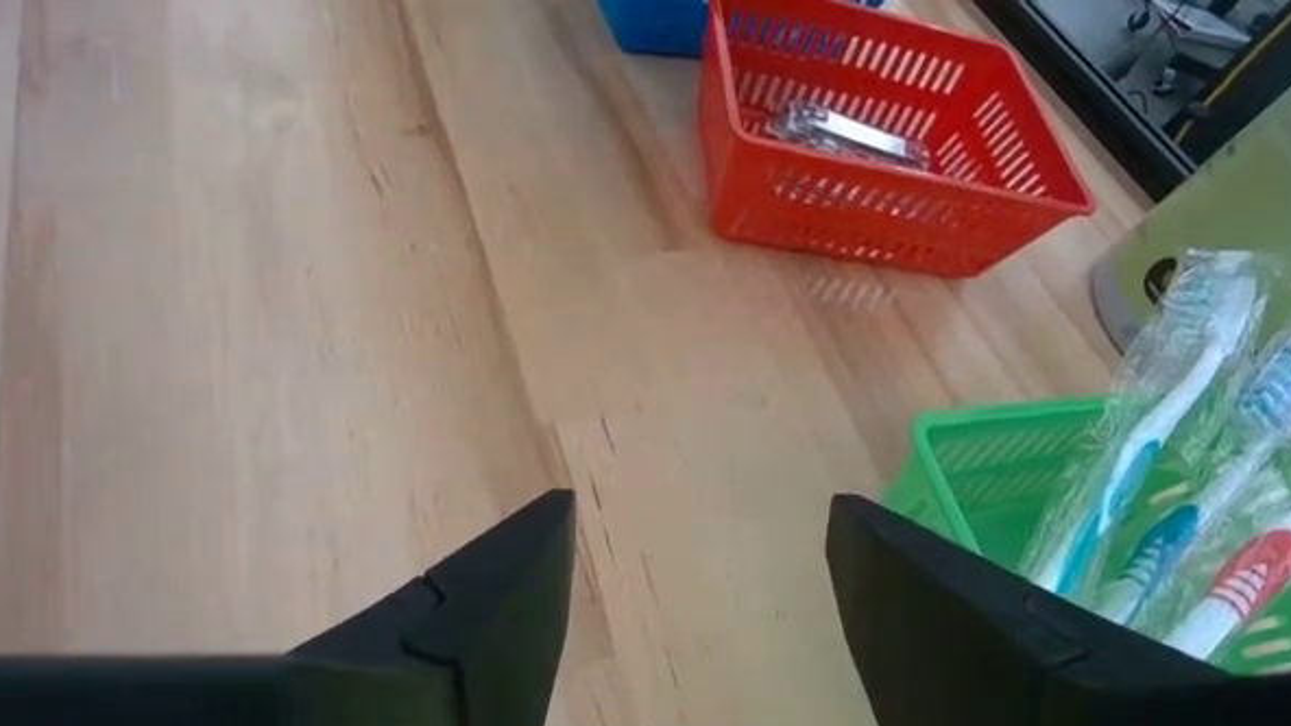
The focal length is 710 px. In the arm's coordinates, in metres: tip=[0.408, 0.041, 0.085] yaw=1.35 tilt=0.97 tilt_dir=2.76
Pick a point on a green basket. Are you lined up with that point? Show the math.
Green basket: at (978, 482)
Spot straight below the gripper: (603, 664)
Offset right in the image ~ 0.114 m
Offset up in the image ~ 0.057 m
Image right, in the arm's axes = (cos(yaw), sin(yaw)) = (cos(1.35), sin(1.35)) = (0.219, 0.976)
Image up, in the arm's axes = (-sin(yaw), cos(yaw)) = (-0.976, 0.219)
Move = offset right * image right + offset up * image up = 0.114 * (0.219, 0.976) + 0.057 * (-0.976, 0.219) = (-0.031, 0.124) m
Target = tip + move = (0.408, 0.041) + (-0.031, 0.124) = (0.377, 0.165) m
Distance to move = sqrt((-0.031)**2 + 0.124**2) = 0.128 m
Lined up (within 0.02 m)? 0.128 >= 0.02, so no
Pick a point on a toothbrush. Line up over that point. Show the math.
Toothbrush: at (1259, 570)
Spot straight below the gripper: (603, 664)
Offset right in the image ~ 0.183 m
Offset up in the image ~ 0.027 m
Image right, in the arm's axes = (cos(yaw), sin(yaw)) = (cos(1.35), sin(1.35)) = (0.219, 0.976)
Image up, in the arm's axes = (-sin(yaw), cos(yaw)) = (-0.976, 0.219)
Move = offset right * image right + offset up * image up = 0.183 * (0.219, 0.976) + 0.027 * (-0.976, 0.219) = (0.014, 0.185) m
Target = tip + move = (0.408, 0.041) + (0.014, 0.185) = (0.422, 0.226) m
Distance to move = sqrt(0.014**2 + 0.185**2) = 0.186 m
Lined up before the move (within 0.02 m)? 0.186 >= 0.02, so no
